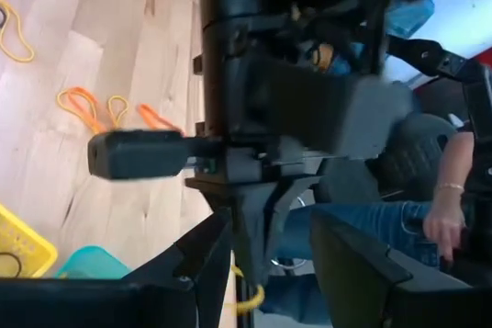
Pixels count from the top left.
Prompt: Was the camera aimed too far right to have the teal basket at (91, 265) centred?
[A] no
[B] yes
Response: B

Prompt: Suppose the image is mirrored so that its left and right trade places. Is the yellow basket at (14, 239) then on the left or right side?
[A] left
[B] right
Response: B

